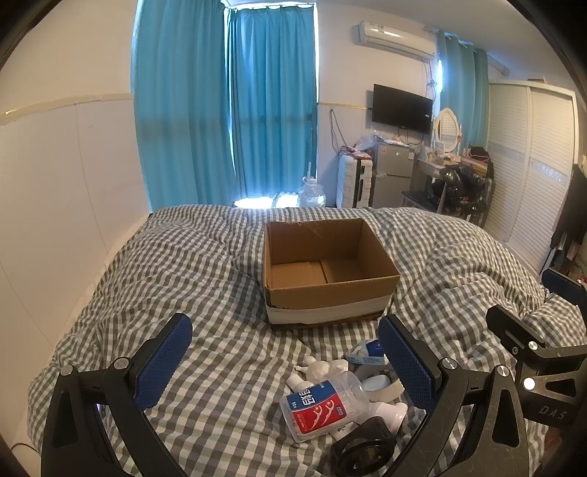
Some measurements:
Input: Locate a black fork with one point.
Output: not found
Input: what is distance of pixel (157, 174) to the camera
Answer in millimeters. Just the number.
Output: 1054
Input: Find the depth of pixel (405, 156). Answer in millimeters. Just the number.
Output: 1846
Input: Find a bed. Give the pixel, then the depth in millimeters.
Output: (205, 278), 442 millimetres
